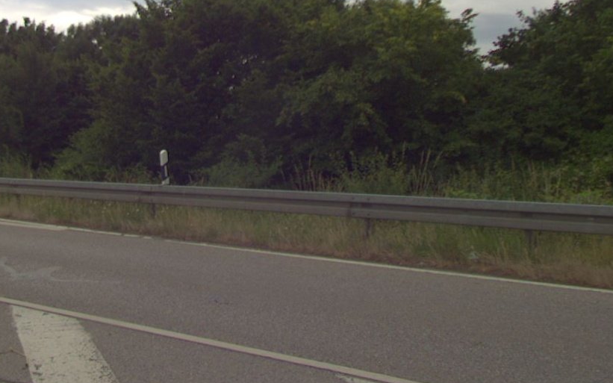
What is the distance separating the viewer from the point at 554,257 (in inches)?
359

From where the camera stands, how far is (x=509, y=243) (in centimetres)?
937

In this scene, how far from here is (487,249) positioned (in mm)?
9351

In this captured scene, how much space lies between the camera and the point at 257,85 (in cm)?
1924

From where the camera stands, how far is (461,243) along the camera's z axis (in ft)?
32.0

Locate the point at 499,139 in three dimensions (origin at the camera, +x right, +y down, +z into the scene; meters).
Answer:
(4.44, -1.23, 18.96)

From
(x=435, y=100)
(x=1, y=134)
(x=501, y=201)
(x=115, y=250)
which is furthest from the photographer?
(x=1, y=134)

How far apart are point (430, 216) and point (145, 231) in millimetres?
4437

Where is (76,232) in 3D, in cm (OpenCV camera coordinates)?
(-375, 68, 1184)

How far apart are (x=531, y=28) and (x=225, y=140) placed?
889 cm

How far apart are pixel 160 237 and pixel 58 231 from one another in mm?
2023

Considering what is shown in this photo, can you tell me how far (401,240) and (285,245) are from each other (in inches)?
58.2

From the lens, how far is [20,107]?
3005cm

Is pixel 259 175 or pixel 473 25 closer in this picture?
pixel 259 175

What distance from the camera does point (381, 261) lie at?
9404 mm

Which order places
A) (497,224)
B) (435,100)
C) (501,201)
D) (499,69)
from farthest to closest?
(499,69), (435,100), (501,201), (497,224)

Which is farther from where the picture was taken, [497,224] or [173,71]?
[173,71]

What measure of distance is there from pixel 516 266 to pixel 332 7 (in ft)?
45.4

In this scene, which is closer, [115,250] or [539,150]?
[115,250]

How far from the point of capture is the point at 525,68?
20.7m

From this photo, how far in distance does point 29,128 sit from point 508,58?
20.0 m

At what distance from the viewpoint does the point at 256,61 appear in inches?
841

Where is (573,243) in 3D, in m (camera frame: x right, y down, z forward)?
(3.38, 0.63, 10.72)
